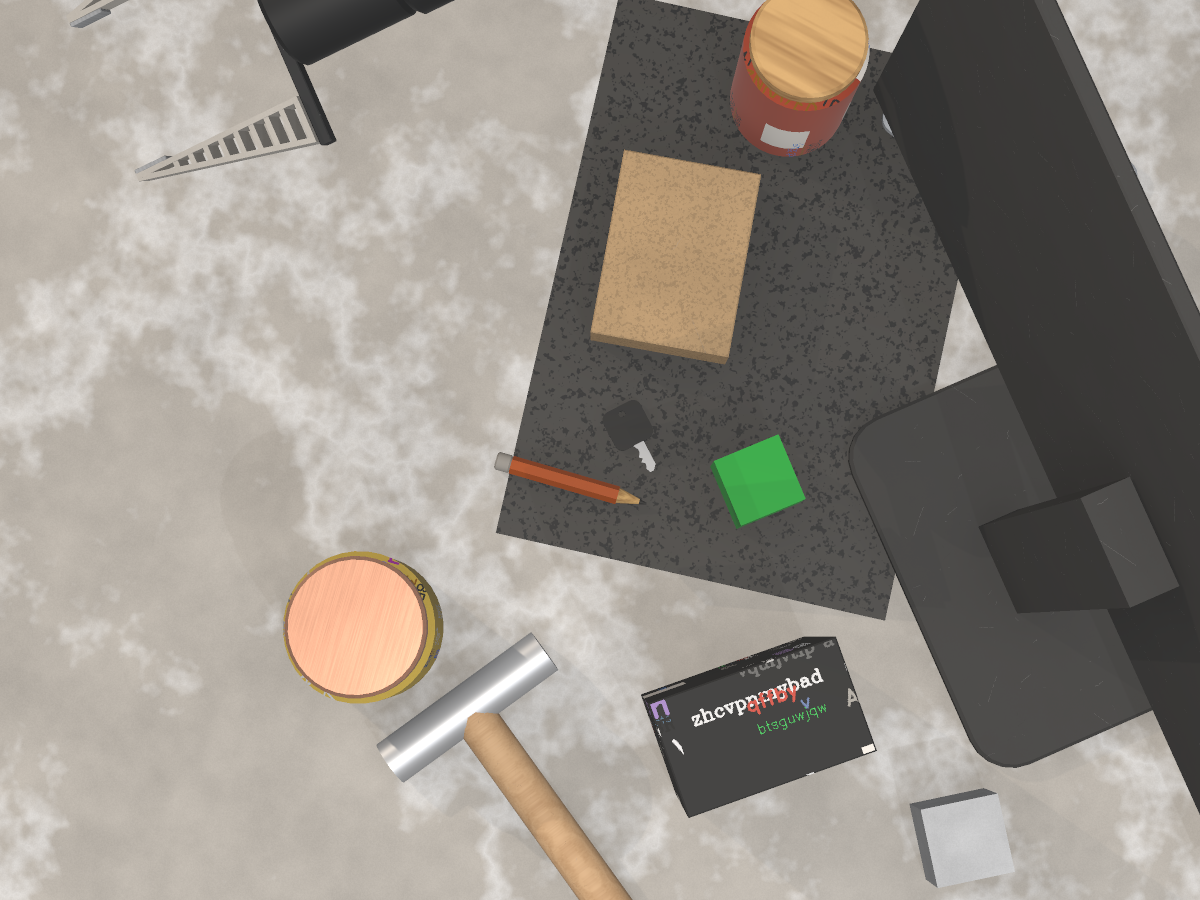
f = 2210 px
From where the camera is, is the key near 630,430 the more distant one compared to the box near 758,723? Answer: Yes
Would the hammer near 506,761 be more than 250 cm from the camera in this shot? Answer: No
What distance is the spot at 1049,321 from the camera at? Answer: 105 cm
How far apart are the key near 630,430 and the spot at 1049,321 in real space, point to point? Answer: 32 cm
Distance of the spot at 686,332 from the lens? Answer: 127 cm
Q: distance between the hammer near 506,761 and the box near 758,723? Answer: 20 cm
